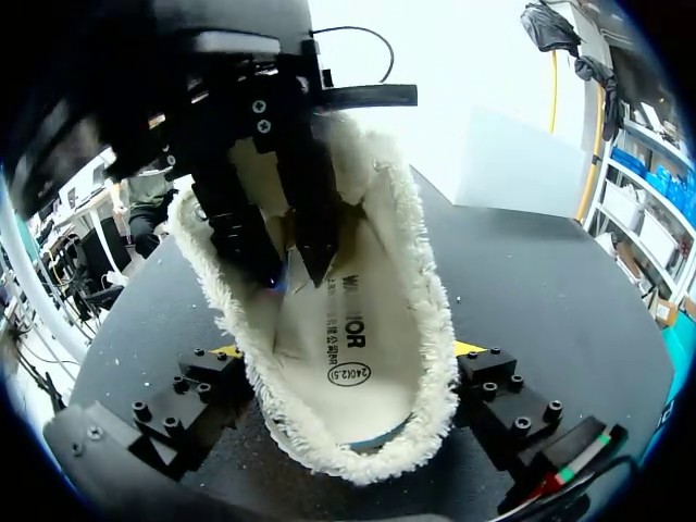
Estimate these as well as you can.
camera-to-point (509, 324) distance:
126 mm
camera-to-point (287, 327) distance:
108 mm
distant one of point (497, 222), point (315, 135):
point (497, 222)
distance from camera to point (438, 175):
319 mm
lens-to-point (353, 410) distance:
69 mm
